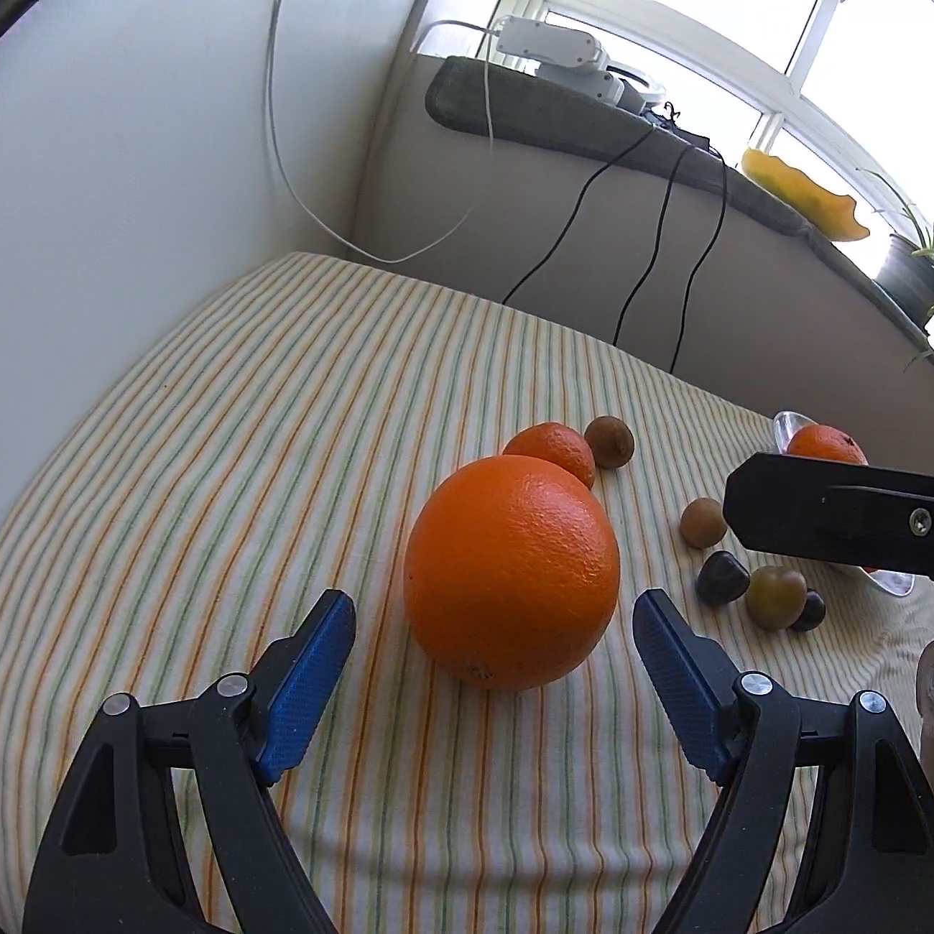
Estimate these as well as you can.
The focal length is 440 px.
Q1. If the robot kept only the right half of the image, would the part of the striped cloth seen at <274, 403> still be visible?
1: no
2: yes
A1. 1: no

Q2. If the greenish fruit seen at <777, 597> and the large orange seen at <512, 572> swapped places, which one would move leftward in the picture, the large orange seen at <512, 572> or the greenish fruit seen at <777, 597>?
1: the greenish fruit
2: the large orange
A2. 1: the greenish fruit

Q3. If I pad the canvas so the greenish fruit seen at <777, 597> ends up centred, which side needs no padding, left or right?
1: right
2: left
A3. 2: left

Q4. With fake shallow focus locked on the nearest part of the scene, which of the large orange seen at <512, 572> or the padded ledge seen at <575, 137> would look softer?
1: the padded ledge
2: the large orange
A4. 1: the padded ledge

